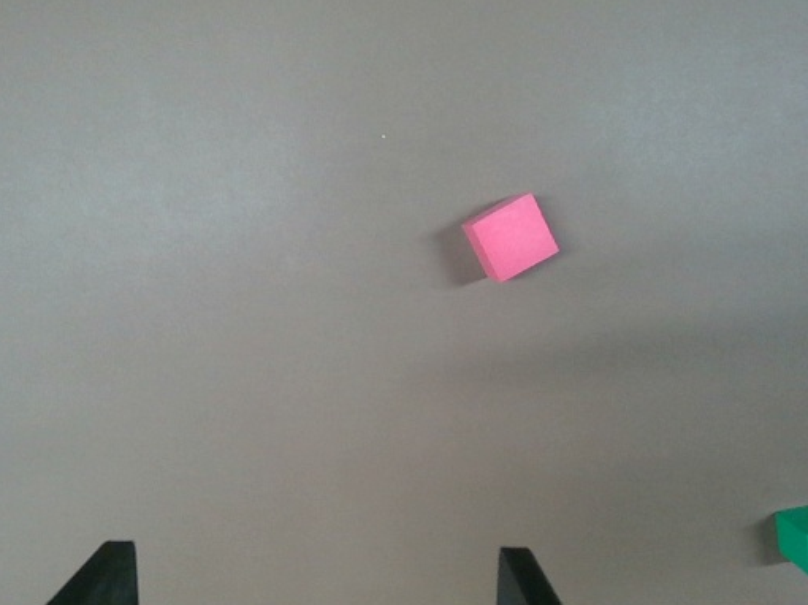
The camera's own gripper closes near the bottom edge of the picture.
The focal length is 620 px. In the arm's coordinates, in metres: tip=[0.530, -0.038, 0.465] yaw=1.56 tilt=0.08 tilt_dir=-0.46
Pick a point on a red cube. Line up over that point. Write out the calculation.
Red cube: pixel (512, 238)
Spot straight below the gripper: (363, 334)
Offset right in the image ≈ 0.137 m
Offset up in the image ≈ 0.094 m
Image right, in the arm's axes = (cos(yaw), sin(yaw)) = (cos(1.56), sin(1.56)) = (0.011, 1.000)
Image up, in the arm's axes = (-sin(yaw), cos(yaw)) = (-1.000, 0.011)
Move = offset right · image right + offset up · image up = 0.137 · (0.011, 1.000) + 0.094 · (-1.000, 0.011) = (-0.092, 0.138) m
Goal = tip + move = (0.530, -0.038) + (-0.092, 0.138) = (0.438, 0.100) m
Distance to move = √((-0.092)² + 0.138²) = 0.166 m
Already lined up (within 0.02 m)? 0.166 ≥ 0.02, so no
